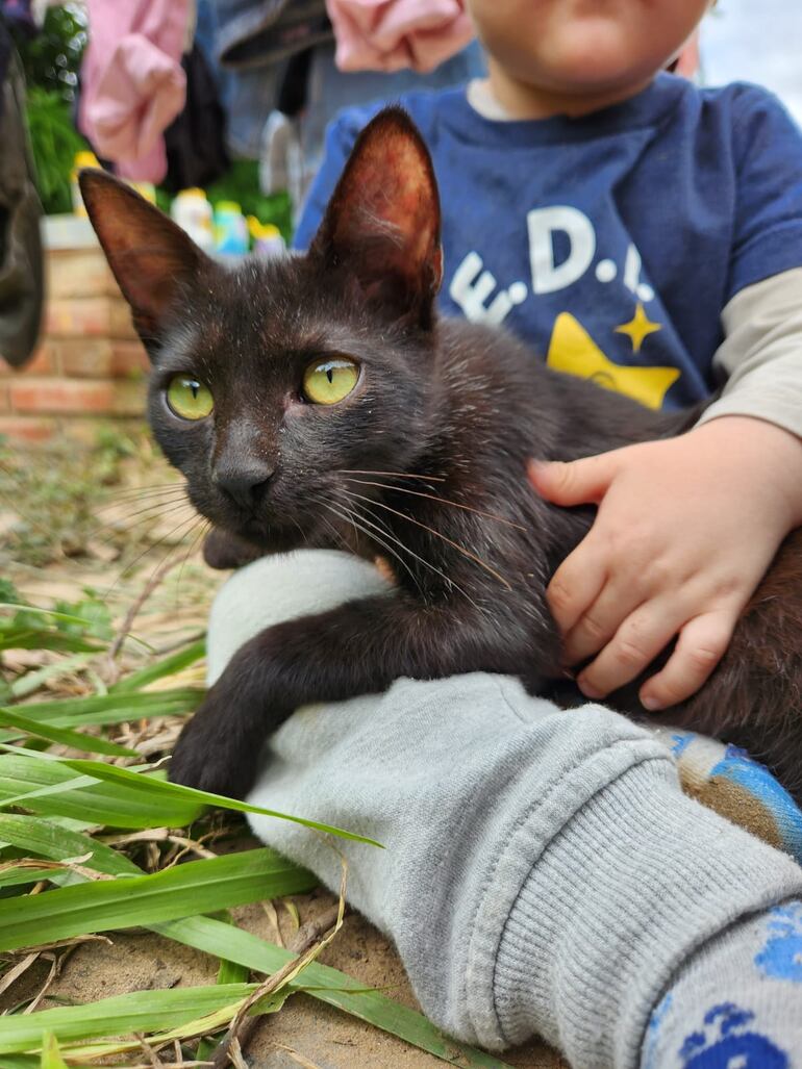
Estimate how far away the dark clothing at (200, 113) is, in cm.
101.5
